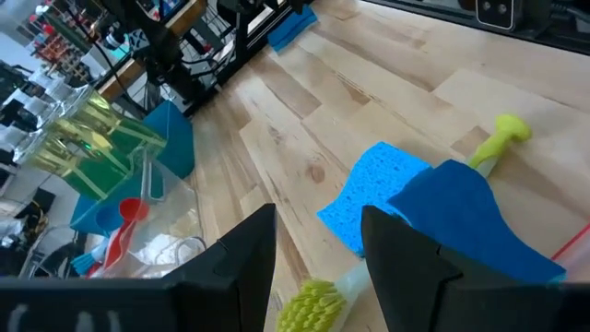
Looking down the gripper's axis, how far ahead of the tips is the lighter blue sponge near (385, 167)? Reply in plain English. It's 0.180 meters.
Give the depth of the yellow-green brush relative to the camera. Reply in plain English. About 0.213 meters.
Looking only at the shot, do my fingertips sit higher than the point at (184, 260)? Yes.
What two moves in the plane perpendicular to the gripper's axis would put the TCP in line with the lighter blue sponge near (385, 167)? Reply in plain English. Go 0.076 meters to the right and 0.043 meters down.
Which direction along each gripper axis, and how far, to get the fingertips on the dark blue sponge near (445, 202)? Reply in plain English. In gripper coordinates, the offset from the fingertips to the dark blue sponge near (445, 202) is 0.100 meters to the right, 0.044 meters down and 0.104 meters forward.
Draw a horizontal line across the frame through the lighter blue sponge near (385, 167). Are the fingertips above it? No.
